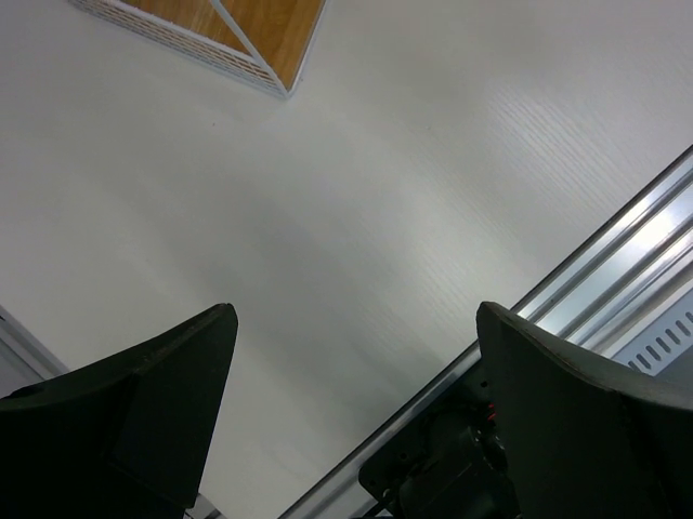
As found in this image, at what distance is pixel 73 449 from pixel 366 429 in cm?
36.0

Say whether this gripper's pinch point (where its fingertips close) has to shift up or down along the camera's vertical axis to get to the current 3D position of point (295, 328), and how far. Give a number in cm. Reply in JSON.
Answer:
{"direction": "down", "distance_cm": 4.3}

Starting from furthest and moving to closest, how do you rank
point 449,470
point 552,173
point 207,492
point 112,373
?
point 207,492
point 552,173
point 449,470
point 112,373

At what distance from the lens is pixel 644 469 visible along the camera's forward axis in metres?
0.062

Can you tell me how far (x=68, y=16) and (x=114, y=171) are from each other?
13.6 centimetres

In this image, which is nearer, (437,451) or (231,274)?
(437,451)

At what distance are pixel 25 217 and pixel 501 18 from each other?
1.504 ft

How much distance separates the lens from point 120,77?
36.8cm

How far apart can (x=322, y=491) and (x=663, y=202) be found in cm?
40.6

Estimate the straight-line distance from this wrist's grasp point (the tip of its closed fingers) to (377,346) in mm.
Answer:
245

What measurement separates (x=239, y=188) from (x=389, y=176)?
132 mm

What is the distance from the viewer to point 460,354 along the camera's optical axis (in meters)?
0.387

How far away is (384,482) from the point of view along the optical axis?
39.6cm

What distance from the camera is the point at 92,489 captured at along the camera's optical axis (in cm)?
7.1

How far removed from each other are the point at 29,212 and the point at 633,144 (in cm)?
54.1

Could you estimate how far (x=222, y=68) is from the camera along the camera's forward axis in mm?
357

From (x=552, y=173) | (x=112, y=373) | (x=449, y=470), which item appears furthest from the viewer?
(x=552, y=173)

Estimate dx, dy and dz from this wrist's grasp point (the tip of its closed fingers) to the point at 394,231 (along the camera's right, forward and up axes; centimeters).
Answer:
(3.6, 22.4, 4.4)

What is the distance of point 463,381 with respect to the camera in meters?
0.384

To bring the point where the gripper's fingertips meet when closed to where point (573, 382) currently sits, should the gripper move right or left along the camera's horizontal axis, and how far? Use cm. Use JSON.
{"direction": "right", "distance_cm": 4.3}

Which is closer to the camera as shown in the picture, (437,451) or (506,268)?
(437,451)

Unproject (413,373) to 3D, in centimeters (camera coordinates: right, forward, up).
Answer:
(5.6, 38.8, -10.4)

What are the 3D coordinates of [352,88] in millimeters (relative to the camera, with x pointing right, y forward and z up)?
(0, 360, 147)

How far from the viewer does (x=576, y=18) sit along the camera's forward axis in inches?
13.61

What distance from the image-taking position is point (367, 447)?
0.398 m

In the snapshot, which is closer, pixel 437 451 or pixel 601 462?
pixel 601 462

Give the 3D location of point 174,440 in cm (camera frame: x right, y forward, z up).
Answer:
(-4.3, 10.1, -4.4)
